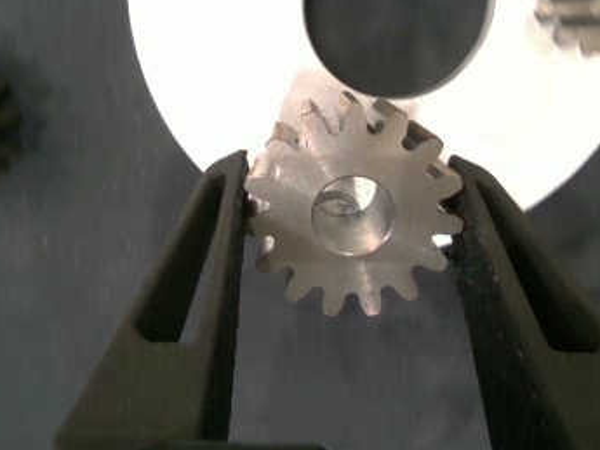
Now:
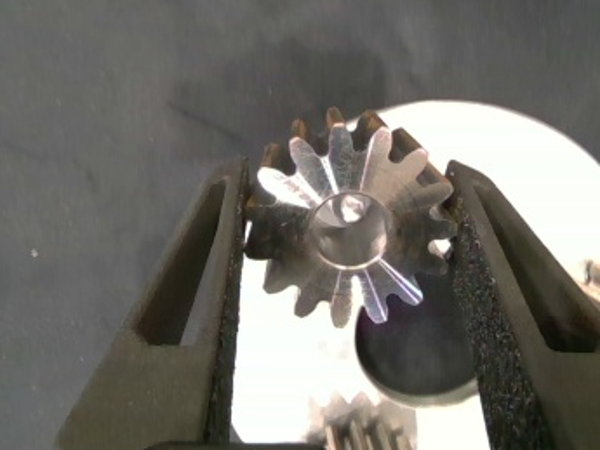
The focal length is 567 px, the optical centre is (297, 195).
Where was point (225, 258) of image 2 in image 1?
on the gripper
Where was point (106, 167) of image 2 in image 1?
out of view
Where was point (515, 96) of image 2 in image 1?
out of view
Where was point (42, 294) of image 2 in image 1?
out of view
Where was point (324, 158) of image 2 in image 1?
moved
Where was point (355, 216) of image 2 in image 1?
moved
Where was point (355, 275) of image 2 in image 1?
moved
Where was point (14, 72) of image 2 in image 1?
out of view
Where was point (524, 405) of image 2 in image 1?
on the gripper
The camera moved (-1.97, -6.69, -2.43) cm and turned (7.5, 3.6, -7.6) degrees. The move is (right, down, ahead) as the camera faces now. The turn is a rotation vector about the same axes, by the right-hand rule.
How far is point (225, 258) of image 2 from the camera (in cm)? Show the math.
Match in image 1: it moves with the camera, so can't triangulate
Estimated depth ≈ 9.2 cm
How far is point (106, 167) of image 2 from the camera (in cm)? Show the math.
Match in image 1: out of view, so can't triangulate
Estimated depth ≈ 16.5 cm
